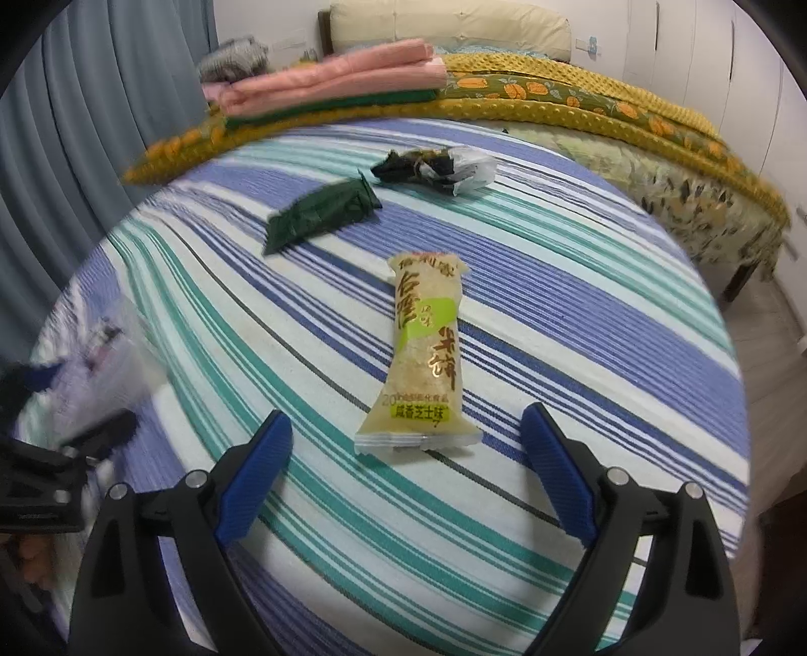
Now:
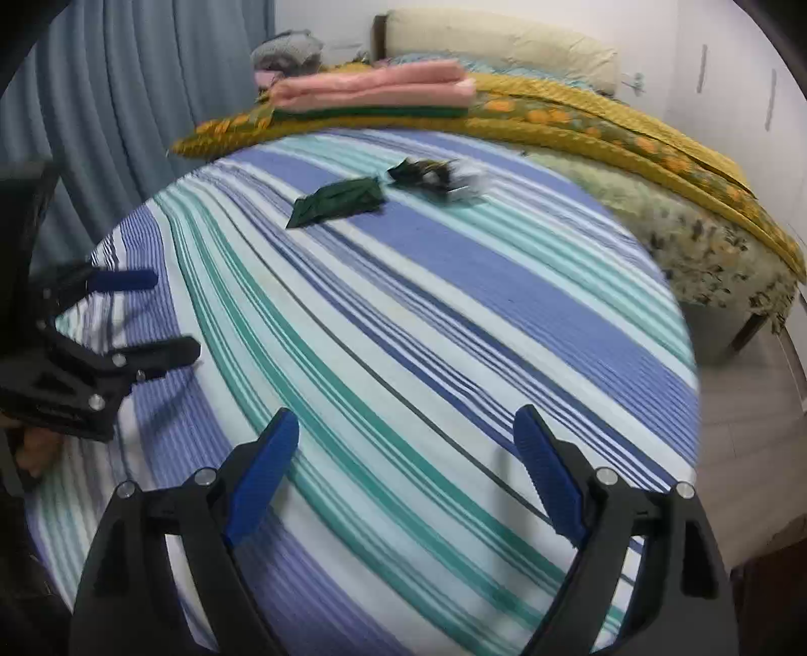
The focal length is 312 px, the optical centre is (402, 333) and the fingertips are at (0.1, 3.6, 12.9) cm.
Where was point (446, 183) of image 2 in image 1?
[448, 175]
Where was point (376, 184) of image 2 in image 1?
[363, 186]
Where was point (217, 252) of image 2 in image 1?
[182, 296]
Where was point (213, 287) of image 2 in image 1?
[181, 338]
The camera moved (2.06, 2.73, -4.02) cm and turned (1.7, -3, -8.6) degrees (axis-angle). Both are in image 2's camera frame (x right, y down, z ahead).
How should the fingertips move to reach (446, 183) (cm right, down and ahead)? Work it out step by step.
In image 1: (448, 175)
Lens distortion: noticeable, but triangulation still works here
With the camera's turn undone = (448, 175) rotated by (-1.7, 3, 8.6) degrees = (486, 195)
Disparity in x = 486 − 446 = 40 px
Pixels from centre = 486 − 402 = 84 px
Depth = (focal length × move right − pixels from centre × move ahead) / disparity = (312 × 2.06 − 84 × (-4.02)) / 40 = (642.72 − (-337.68)) / 40 = 980.4 / 40 = 24.5 cm
Right of the camera ≈ 3.8 cm
Down from the camera ≈ -13.0 cm
Offset = (right, down, depth) − fingertips = (3.8, -13.0, 24.5) − (0.1, 3.6, 12.9) = (3.7, -16.6, 11.6) cm
If I closed now, would that point be between the fingertips? no
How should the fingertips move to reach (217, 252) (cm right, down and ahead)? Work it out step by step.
In image 1: (182, 296)
Lens distortion: too large to triangulate
Depth by eye ≈ 22.3 cm
Right of the camera ≈ -15.7 cm
Down from the camera ≈ -6.8 cm
Offset = (right, down, depth) − fingertips = (-15.7, -6.8, 22.3) − (0.1, 3.6, 12.9) = (-15.8, -10.4, 9.4) cm
If I closed now, would that point be between the fingertips? no
